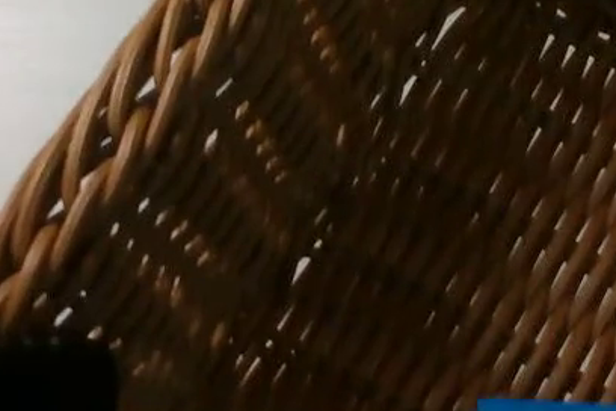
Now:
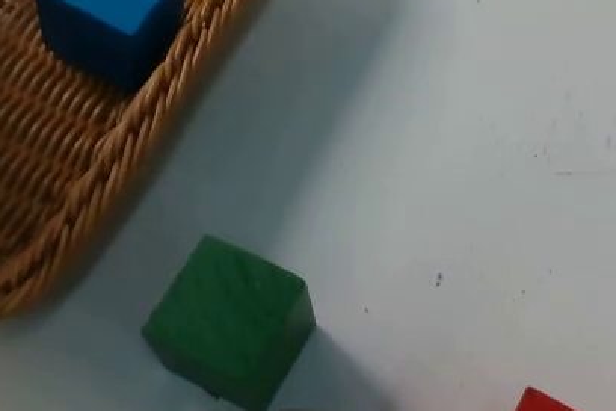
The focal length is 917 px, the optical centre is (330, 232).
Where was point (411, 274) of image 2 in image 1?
out of view
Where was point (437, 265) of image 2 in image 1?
out of view
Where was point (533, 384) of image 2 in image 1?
out of view
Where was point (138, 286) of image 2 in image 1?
out of view
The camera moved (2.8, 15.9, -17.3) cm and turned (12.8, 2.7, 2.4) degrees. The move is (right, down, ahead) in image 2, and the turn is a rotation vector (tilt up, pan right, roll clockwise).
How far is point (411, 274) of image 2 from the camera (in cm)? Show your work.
Same point in image 1: out of view, so can't triangulate
Depth by eye: about 42.1 cm
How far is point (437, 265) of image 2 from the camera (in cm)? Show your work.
Same point in image 1: out of view, so can't triangulate
Depth by eye: about 42.3 cm
